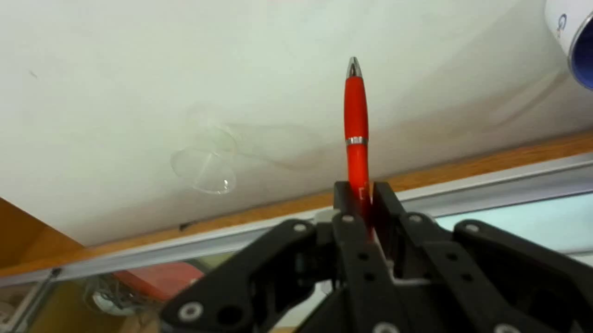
The pen near <356, 115> is at a depth of 0.167 m.
The camera is separated from the spot at <51, 23> by 0.427 m.
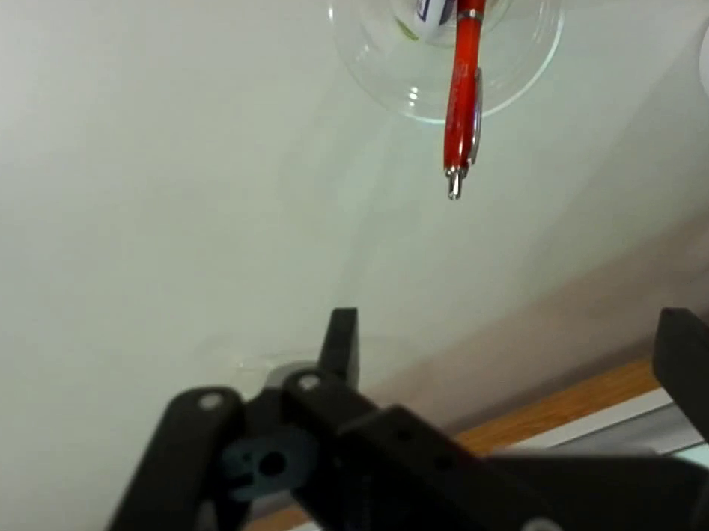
The spot at <247, 424> is at a depth of 0.112 m.
The camera is separated from the spot at <84, 451> by 0.668 m.
